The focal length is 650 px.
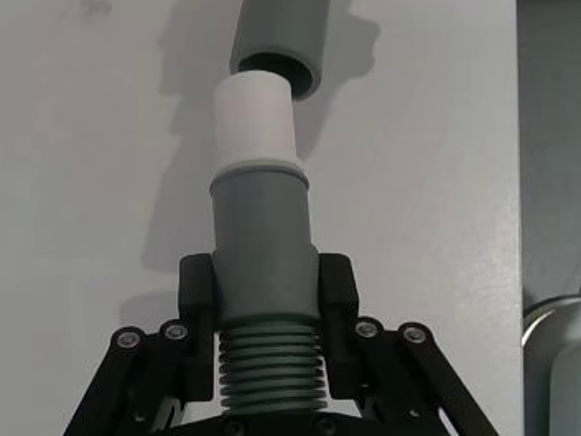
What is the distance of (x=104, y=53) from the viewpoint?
34.4cm

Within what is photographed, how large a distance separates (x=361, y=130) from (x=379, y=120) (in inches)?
0.44

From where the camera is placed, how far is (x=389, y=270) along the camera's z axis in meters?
0.300

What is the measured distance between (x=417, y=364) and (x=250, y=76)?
0.294 ft

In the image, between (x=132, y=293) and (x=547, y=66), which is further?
(x=547, y=66)

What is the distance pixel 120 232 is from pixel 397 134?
0.476 ft

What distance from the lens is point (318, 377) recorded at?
6.36 inches

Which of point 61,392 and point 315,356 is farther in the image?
point 61,392

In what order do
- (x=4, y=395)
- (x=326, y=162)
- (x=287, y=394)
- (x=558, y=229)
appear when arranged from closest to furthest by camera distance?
1. (x=287, y=394)
2. (x=4, y=395)
3. (x=326, y=162)
4. (x=558, y=229)

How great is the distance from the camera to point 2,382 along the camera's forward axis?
0.256 metres

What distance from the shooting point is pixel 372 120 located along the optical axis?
33.3cm

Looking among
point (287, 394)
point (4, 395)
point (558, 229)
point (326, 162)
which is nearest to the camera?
point (287, 394)

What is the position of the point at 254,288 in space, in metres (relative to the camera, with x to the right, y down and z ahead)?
(-0.009, 0.018, 0.165)

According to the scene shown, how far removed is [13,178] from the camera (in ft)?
0.994

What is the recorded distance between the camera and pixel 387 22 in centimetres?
35.7

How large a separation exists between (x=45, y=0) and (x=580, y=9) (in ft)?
3.497

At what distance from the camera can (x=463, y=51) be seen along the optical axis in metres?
0.348

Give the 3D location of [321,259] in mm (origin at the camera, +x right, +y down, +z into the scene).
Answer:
(8, 11, 174)

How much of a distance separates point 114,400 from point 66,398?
5.21 inches

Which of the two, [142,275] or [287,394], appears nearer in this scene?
[287,394]

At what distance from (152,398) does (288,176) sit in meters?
0.071

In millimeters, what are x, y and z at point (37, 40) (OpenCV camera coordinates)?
(-141, -99, 347)

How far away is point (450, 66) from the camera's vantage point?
1.131 ft
